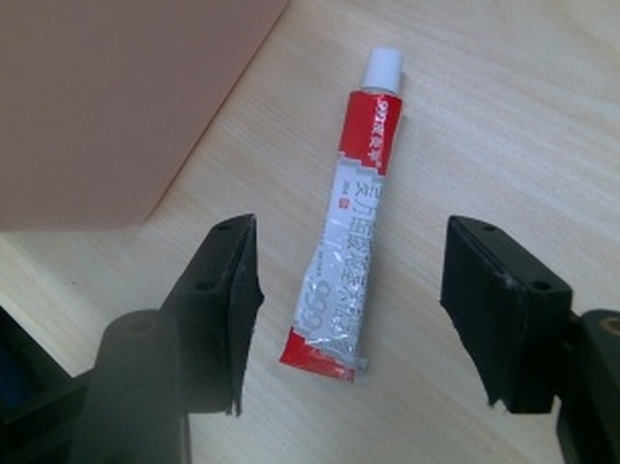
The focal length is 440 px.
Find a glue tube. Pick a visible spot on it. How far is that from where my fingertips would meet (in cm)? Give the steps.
Where the fingertips would meet: at (347, 247), depth ≈ 11.2 cm
Glue tube: at (344, 233), depth ≈ 16.6 cm
Ahead = object depth − fingertip depth = 16.6 − 11.2 = 5.4 cm
Right of the fingertips ≈ 0.3 cm
Down from the fingertips ≈ -0.2 cm
Distance = √(ahead² + right² + down²) = √(5.4² + 0.3² + (-0.2)²) = 5.4 cm
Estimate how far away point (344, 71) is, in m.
0.184
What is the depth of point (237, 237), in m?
0.092
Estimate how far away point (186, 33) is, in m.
0.147
